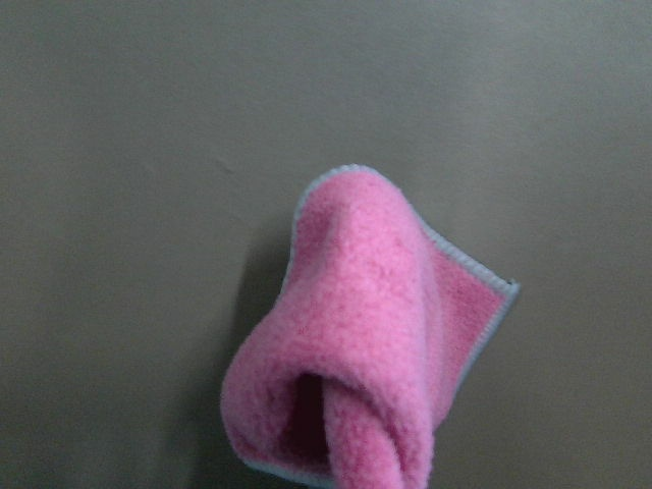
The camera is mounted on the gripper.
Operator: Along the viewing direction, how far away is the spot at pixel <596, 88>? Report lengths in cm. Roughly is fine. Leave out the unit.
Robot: 20
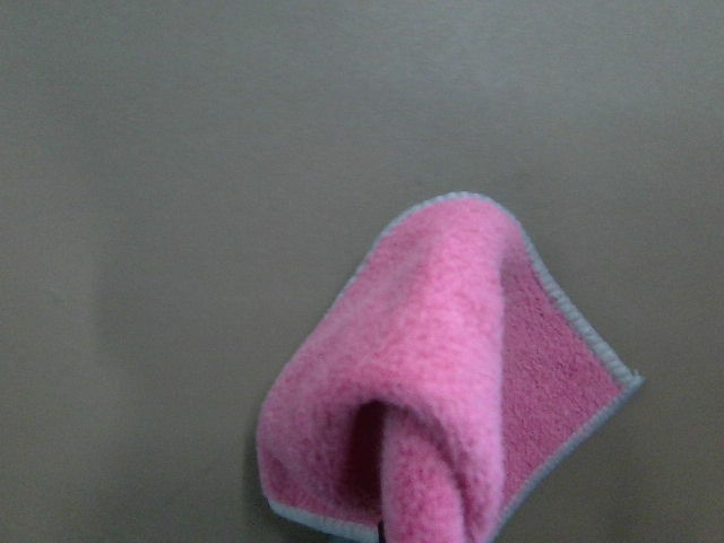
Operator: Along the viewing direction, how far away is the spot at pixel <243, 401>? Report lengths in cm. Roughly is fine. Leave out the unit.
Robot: 19
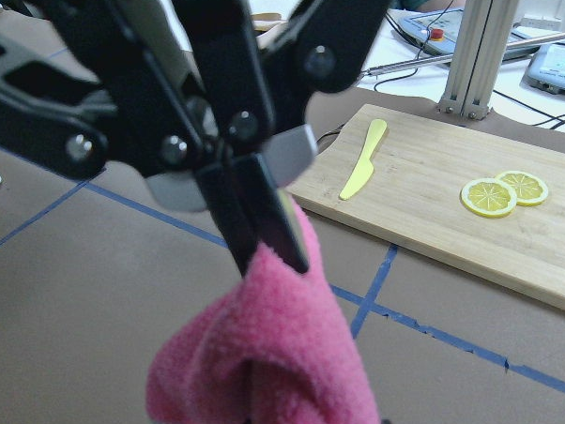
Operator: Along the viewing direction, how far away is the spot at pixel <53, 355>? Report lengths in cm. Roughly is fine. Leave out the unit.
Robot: 39
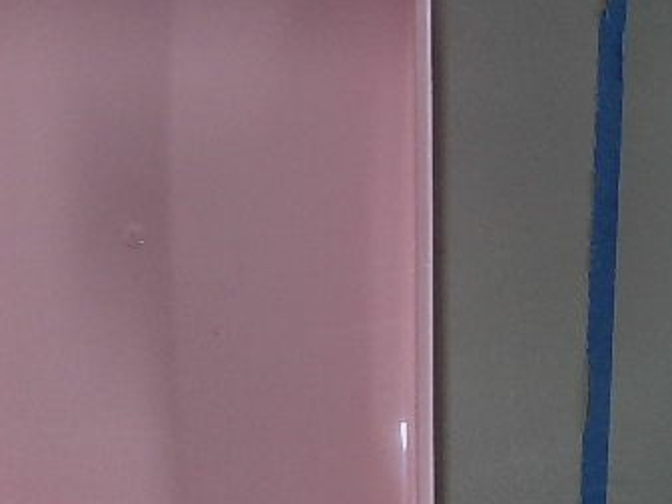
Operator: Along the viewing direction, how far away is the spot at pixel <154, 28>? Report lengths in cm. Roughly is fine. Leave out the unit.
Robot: 36
